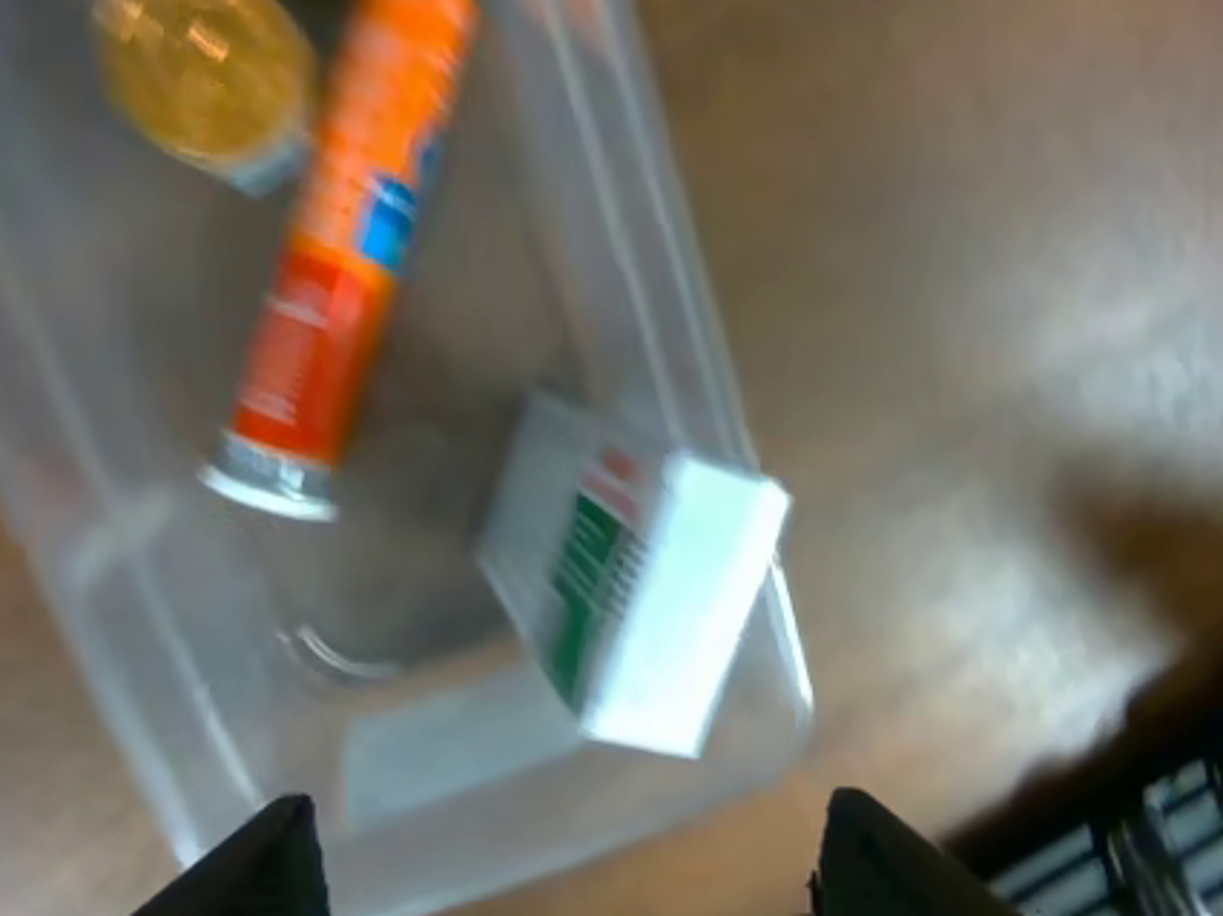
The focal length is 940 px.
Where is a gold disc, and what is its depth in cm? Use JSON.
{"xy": [205, 61], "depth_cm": 19.3}
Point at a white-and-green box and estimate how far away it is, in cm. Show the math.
Pixel: (630, 569)
Edge pixels: (570, 711), (665, 446)
Span in the image = √((665 − 570)² + (711 − 446)²) = 282 px
Actual span ≈ 5.1 cm
Distance = focal length × actual span ÷ span in the image = 940 × 5.1 ÷ 282 = 17.0 cm
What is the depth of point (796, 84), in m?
0.269
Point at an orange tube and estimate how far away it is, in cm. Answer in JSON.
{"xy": [343, 254], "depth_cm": 22.7}
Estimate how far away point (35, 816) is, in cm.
27.6
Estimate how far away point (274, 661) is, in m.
0.278
